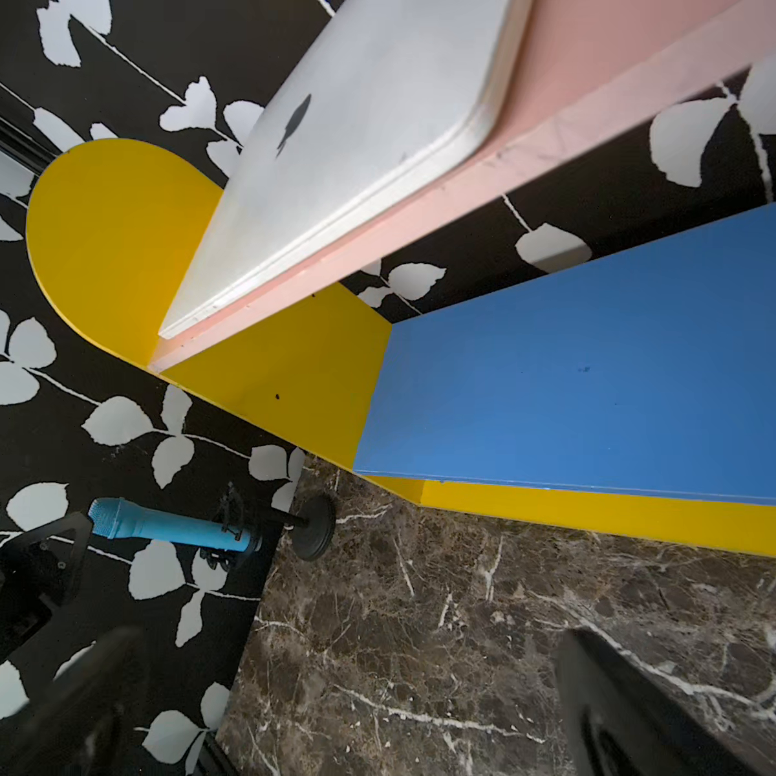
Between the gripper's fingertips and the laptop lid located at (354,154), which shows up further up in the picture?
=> The laptop lid located at (354,154)
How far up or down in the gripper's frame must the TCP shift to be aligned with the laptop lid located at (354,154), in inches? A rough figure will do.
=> Up: 4 inches
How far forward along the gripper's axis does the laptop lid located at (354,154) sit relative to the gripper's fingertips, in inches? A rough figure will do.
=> About 4 inches
